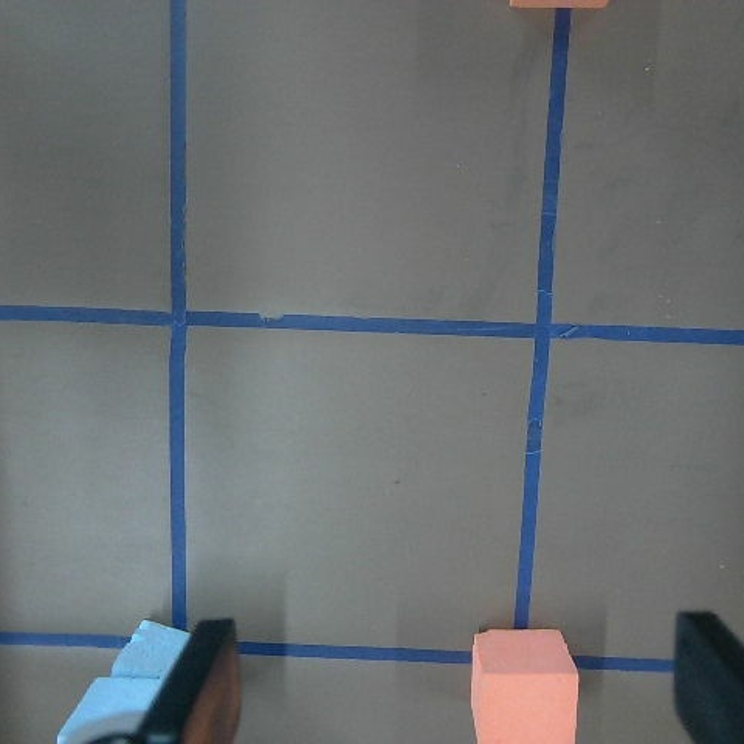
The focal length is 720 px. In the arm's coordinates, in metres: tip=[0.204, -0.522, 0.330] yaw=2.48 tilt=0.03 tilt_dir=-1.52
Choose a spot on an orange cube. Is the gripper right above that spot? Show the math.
Orange cube: pixel (524, 673)
Where the gripper would land: (425, 411)
Error right in the picture: about 0.060 m
Error up in the picture: about -0.167 m
Picture right, in the arm's axes = (cos(yaw), sin(yaw)) = (cos(2.48), sin(2.48)) = (-0.789, 0.614)
Picture up, in the arm's axes = (-sin(yaw), cos(yaw)) = (-0.614, -0.789)
Move = error right * picture right + error up * picture up = 0.060 * (-0.789, 0.614) + (-0.167) * (-0.614, -0.789) = (0.055, 0.169) m
Goal = tip + move = (0.204, -0.522) + (0.055, 0.169) = (0.259, -0.353) m
Length of the move = sqrt(0.055^2 + 0.169^2) = 0.178 m
Lined up (within 0.02 m)? 0.178 >= 0.02, so no
